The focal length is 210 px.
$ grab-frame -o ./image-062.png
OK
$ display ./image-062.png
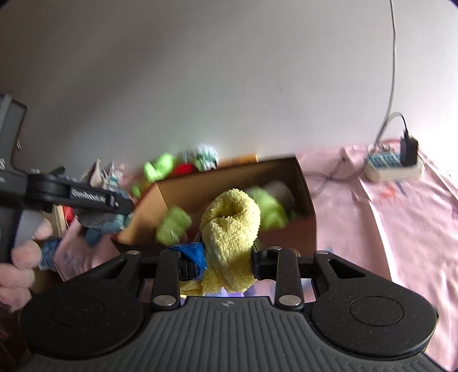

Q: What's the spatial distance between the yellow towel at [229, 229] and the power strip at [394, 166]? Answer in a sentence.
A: The Euclidean distance from the yellow towel at [229, 229] to the power strip at [394, 166] measures 490 millimeters.
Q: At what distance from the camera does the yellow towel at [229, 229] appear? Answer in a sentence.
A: The yellow towel at [229, 229] sits 116 millimeters from the camera.
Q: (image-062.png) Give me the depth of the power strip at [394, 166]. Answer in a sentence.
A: From the lens, the power strip at [394, 166] is about 396 millimeters away.
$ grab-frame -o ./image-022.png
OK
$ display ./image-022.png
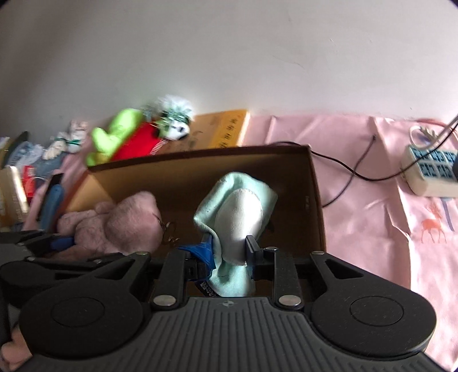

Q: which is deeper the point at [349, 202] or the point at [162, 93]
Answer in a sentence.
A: Out of the point at [349, 202] and the point at [162, 93], the one further from the camera is the point at [162, 93].
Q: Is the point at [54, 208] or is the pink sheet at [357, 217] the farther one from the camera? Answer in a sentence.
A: Between the point at [54, 208] and the pink sheet at [357, 217], the one lying at greater depth is the point at [54, 208].
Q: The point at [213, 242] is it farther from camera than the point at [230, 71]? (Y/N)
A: N
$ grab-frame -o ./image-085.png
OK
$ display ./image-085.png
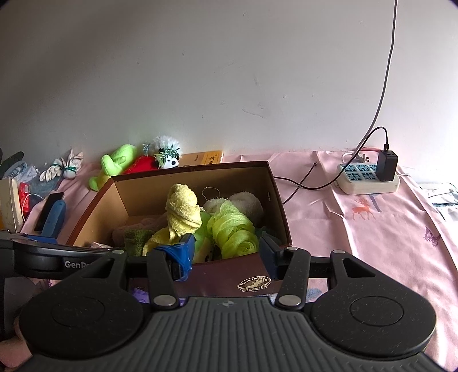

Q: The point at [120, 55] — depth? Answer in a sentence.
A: The z-distance from the camera to the point at [120, 55] is 499 millimeters.
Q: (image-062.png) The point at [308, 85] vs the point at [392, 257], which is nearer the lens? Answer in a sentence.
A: Of the point at [308, 85] and the point at [392, 257], nearest the camera position is the point at [392, 257].
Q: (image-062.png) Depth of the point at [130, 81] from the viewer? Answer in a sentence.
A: The distance between the camera and the point at [130, 81] comes out to 646 millimeters.
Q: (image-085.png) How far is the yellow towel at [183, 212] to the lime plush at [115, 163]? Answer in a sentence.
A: The direct distance between the yellow towel at [183, 212] and the lime plush at [115, 163] works out to 418 millimeters.
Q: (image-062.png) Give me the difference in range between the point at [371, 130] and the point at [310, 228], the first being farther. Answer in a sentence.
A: The point at [371, 130] sits deeper in the scene than the point at [310, 228], by 318 millimeters.
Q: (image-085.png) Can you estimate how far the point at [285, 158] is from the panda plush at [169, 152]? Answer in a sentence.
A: A straight line from the panda plush at [169, 152] to the point at [285, 158] would be 338 millimeters long.
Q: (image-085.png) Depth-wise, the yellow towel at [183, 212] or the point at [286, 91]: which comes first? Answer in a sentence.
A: Looking at the yellow towel at [183, 212] and the point at [286, 91], what sits nearer the lens is the yellow towel at [183, 212].
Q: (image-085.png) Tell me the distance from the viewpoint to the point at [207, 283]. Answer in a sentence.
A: The depth of the point at [207, 283] is 239 millimeters.
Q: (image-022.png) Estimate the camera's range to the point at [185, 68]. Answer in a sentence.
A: The depth at the point at [185, 68] is 416 millimeters.
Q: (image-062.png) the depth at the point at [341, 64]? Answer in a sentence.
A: Judging by eye, the point at [341, 64] is 488 millimeters from the camera.
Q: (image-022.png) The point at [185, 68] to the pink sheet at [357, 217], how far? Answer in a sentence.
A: The distance separating the point at [185, 68] and the pink sheet at [357, 217] is roughly 438 millimeters.
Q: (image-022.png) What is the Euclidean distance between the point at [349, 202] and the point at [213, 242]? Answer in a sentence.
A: The point at [349, 202] and the point at [213, 242] sit about 227 millimeters from each other.
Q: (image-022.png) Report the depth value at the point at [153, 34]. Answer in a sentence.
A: The point at [153, 34] has a depth from the camera of 359 millimeters.
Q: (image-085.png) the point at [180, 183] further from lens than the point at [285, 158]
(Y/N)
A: N
